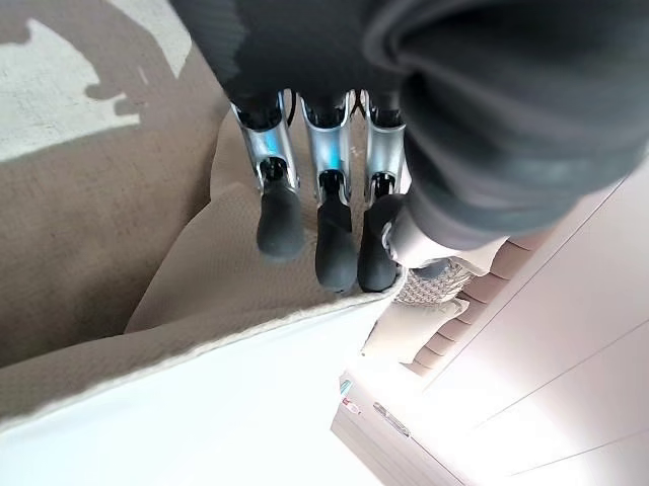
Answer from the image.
From the look of it, the point at (104, 17) is 33.3 centimeters from the camera.
Along the camera's viewing axis, the point at (296, 369) is 18.1 centimeters out.
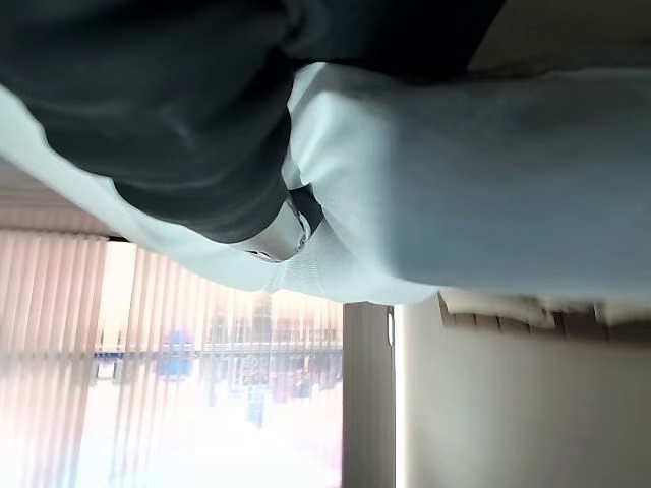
From the look of it, the point at (40, 420) is 163.1 centimeters from the camera.
Along the camera's viewing axis, the point at (172, 179) is 7.6 centimeters out.
